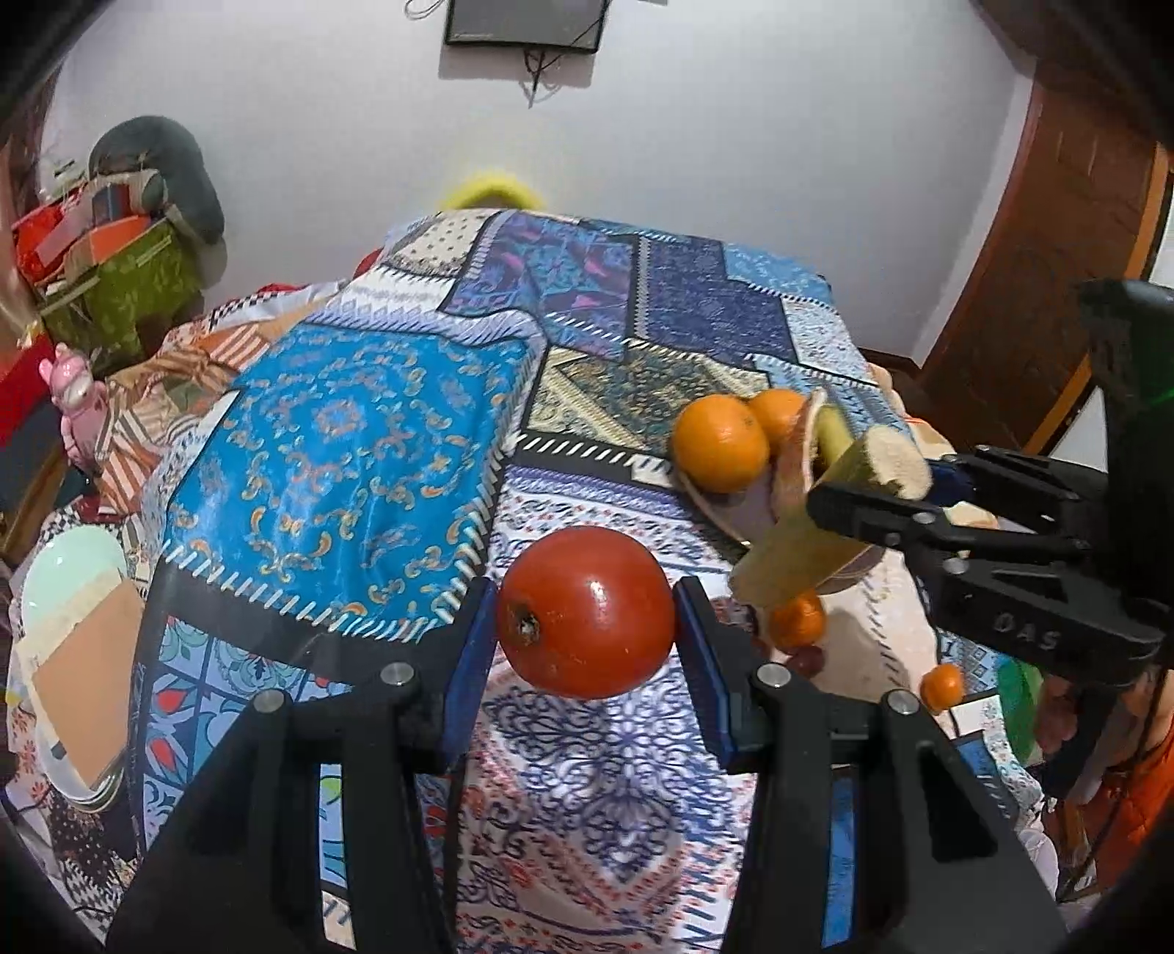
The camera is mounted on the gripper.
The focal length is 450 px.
<question>How much is the width of the red tomato near (585, 604)?</question>
<answer>4.4 cm.</answer>
<question>Along the viewing direction, how far away is the red tomato near (585, 604)?</question>
<answer>9.9 cm.</answer>
